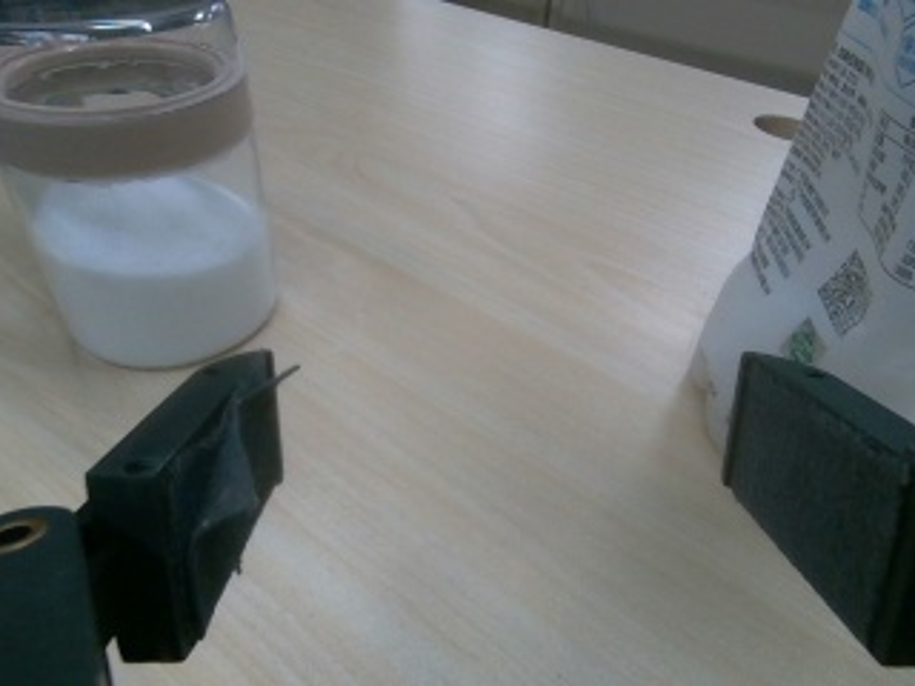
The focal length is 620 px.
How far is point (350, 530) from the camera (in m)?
0.177
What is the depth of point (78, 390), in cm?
21.5
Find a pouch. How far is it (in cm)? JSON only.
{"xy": [907, 201], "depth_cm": 13.5}
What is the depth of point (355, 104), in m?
0.407
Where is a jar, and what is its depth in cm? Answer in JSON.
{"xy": [127, 184], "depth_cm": 17.6}
